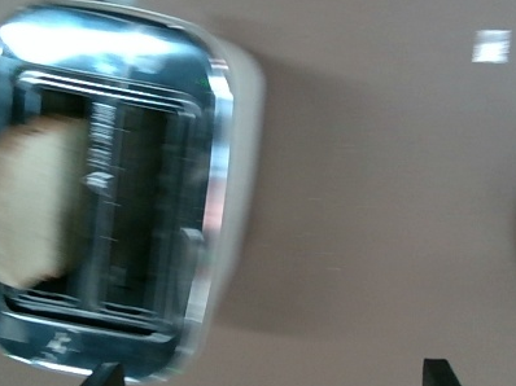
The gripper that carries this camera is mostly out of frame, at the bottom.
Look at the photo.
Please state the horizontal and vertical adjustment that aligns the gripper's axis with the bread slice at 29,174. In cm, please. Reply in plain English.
It needs 15.1 centimetres to the left and 5.6 centimetres up.
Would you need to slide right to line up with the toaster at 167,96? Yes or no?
no
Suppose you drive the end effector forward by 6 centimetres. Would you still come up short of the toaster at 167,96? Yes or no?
yes
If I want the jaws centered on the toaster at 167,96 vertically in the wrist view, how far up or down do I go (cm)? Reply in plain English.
10.2 centimetres up.
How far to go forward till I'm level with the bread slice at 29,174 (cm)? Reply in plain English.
Still 12.9 centimetres.
